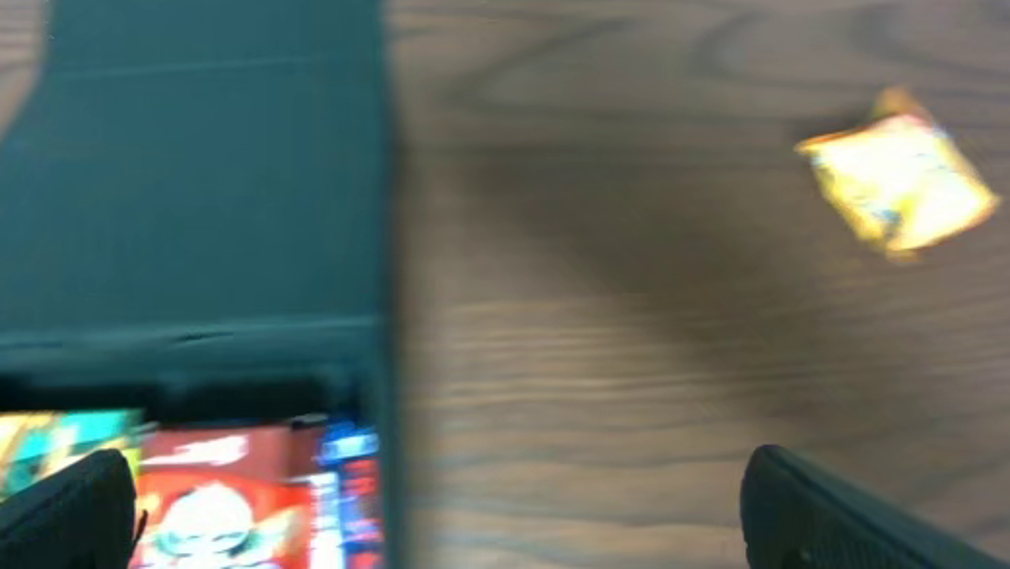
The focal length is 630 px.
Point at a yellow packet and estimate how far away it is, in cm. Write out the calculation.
Position in the image: (904, 185)
Edge pixels: (857, 128), (942, 237)
Span in pixels = √((942 - 857)² + (237 - 128)²) = 138 px
Physical span ≈ 6.6 cm
Distance = focal length · physical span / span in pixels = 630 · 6.6 / 138 = 30.1 cm
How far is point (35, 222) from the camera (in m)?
0.277
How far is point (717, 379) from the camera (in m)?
0.303
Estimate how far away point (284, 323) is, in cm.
23.5
